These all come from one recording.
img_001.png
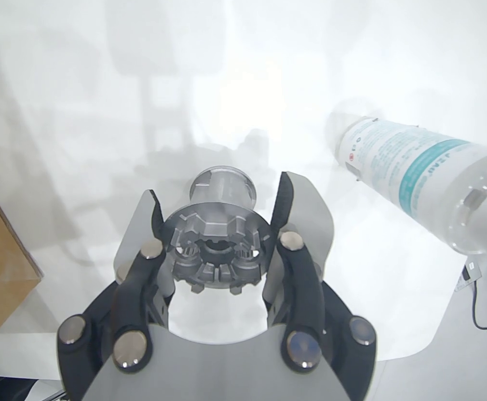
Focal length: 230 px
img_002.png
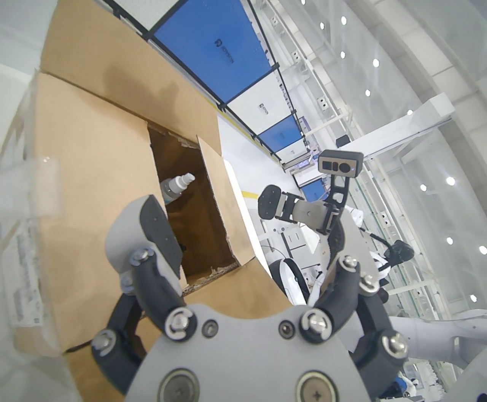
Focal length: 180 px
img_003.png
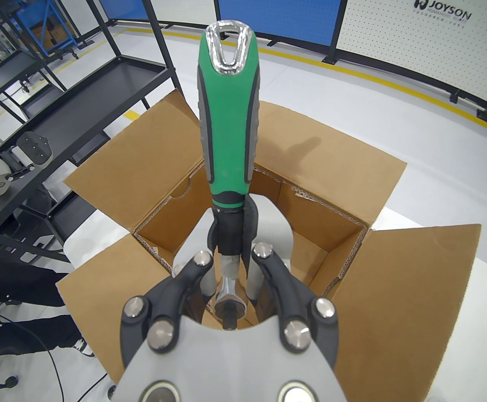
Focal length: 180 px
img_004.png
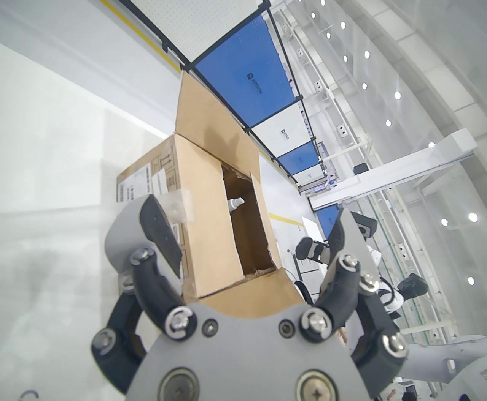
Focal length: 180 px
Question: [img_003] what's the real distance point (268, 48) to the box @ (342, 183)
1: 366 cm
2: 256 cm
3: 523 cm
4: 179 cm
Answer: 2

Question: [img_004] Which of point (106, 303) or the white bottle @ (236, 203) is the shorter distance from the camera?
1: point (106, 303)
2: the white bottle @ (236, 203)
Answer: 1

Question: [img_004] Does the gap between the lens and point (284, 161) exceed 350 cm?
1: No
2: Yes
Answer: 2

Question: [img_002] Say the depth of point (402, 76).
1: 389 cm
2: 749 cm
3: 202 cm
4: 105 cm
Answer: 1

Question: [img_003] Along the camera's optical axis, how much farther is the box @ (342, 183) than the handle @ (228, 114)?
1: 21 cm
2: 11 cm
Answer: 1

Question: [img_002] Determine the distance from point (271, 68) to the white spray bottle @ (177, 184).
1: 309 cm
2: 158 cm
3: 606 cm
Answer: 1

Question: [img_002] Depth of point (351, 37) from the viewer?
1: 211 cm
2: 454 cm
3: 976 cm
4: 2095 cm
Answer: 2

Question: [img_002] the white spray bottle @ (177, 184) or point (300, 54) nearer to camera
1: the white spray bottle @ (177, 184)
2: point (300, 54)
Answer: 1

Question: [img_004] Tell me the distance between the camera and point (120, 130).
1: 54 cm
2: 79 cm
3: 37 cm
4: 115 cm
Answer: 3

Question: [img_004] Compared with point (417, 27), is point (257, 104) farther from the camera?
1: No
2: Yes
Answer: 1

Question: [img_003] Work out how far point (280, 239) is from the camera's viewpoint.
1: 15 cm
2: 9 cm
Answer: 2

